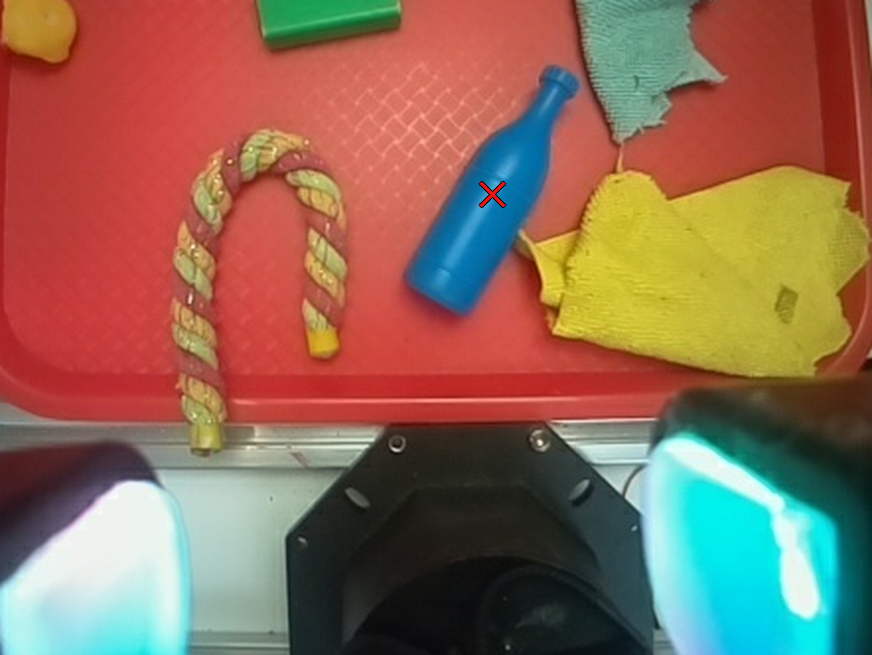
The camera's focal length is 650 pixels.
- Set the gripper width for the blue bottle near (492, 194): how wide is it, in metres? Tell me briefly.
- The estimated width of the blue bottle near (492, 194) is 0.031 metres.
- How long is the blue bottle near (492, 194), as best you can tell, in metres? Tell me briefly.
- Lengthwise, the blue bottle near (492, 194) comes in at around 0.109 metres.
